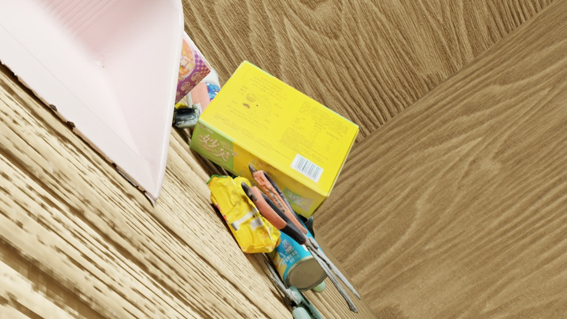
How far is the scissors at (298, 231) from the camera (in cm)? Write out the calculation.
Edges: (253, 177), (357, 311)
True size across the view ≈ 21.1 cm
Size in the image = sqrt((357 - 253)^2 + (311 - 177)^2) = 170 px
Focal length ≈ 510 px
Distance from the camera = focal length * true size / size in the image = 510 * 21.1 / 170 = 63.3 cm
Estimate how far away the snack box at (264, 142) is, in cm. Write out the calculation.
Edges: (212, 99), (338, 175)
True size across the view ≈ 21.9 cm
Size in the image = sqrt((338 - 212)^2 + (175 - 99)^2) = 147 px
Distance from the camera = focal length * true size / size in the image = 510 * 21.9 / 147 = 76.0 cm
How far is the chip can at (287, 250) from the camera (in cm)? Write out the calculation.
Edges: (233, 178), (319, 292)
True size across the view ≈ 21.1 cm
Size in the image = sqrt((319 - 233)^2 + (292 - 178)^2) = 143 px
Distance from the camera = focal length * true size / size in the image = 510 * 21.1 / 143 = 75.3 cm
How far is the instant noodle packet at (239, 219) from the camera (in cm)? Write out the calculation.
Edges: (220, 175), (267, 252)
True size across the view ≈ 11.3 cm
Size in the image = sqrt((267 - 220)^2 + (252 - 175)^2) = 90 px
Distance from the camera = focal length * true size / size in the image = 510 * 11.3 / 90 = 64.0 cm
